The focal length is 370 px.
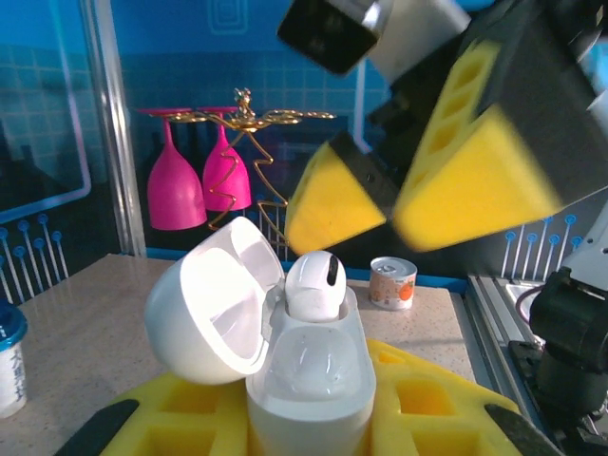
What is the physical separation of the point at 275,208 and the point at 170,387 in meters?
0.696

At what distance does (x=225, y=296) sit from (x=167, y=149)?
1.695 ft

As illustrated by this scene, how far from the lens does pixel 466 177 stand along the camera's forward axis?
3.85 inches

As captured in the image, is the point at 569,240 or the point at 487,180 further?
the point at 569,240

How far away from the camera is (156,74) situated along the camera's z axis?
719mm

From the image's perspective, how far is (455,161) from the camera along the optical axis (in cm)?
9.7

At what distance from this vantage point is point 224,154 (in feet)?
1.971

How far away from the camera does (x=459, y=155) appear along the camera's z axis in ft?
0.315

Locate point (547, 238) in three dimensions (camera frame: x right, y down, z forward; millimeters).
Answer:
(445, 21, 669)

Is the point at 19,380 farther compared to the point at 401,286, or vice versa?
the point at 401,286

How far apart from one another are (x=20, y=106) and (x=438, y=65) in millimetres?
675

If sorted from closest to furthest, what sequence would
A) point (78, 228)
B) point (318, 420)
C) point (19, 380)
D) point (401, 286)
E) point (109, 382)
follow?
point (318, 420)
point (19, 380)
point (109, 382)
point (401, 286)
point (78, 228)

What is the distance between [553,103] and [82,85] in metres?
0.803

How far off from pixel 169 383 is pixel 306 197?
14.5 cm

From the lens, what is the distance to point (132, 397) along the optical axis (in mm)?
63

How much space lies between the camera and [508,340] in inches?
20.78

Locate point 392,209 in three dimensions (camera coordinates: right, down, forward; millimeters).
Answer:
(52, -11, 219)

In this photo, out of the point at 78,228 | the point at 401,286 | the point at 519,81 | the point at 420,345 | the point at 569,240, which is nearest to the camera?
the point at 519,81

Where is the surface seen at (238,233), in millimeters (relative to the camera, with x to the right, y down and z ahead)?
(-15, 1, 87)

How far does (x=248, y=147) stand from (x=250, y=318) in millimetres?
690

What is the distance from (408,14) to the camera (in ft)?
0.523

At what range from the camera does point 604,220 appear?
0.369 meters
